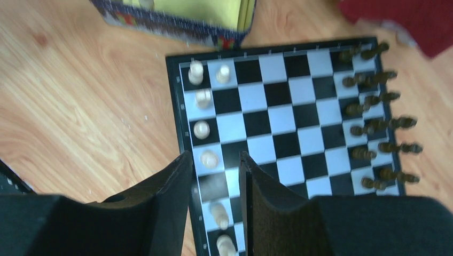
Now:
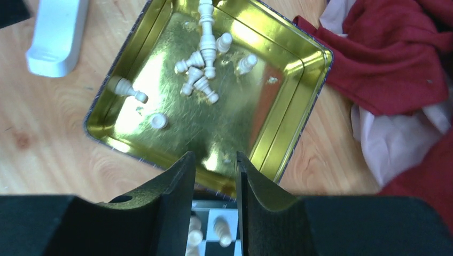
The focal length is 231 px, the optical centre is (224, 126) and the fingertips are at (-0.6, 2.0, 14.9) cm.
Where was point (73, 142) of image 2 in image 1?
[81, 34]
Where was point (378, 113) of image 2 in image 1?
out of view
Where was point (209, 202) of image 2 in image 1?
[205, 55]
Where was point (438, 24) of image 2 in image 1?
out of view
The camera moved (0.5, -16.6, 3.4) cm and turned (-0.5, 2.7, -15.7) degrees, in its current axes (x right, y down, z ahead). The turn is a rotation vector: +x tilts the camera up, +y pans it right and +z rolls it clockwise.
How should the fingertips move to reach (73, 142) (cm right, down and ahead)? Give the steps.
Match in image 1: (81, 34)
Lens distortion: small
Corrected for the turn = (81, 34) rotated by (0.5, -2.7, 15.7) degrees = (97, -9)
Disparity in y = -9 - 142 = -151 px
Pixels from centre = -9 - 126 = -135 px
Depth = (focal length * move down - pixels from centre * move ahead) / disparity = (231 * (-16.6) - (-135) * 3.4) / (-151) = (-3834.6 - (-459)) / (-151) = -3375.6 / (-151) = 22.4 cm
Right of the camera ~ -14.9 cm
Down from the camera ~ 1.5 cm
From the fingertips = (right, down, depth) - fingertips = (-14.9, 1.5, 22.4) - (-0.6, 2.0, 14.9) = (-14.3, -0.5, 7.5) cm
Between the fingers? no
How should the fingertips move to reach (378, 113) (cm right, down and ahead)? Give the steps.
Match in image 1: out of view, so can't triangulate
Depth by eye ~ 23.4 cm
Right of the camera ~ 15.8 cm
Down from the camera ~ -1.4 cm
From the fingertips = (right, down, depth) - fingertips = (15.8, -1.4, 23.4) - (-0.6, 2.0, 14.9) = (16.4, -3.4, 8.5) cm
Between the fingers? no
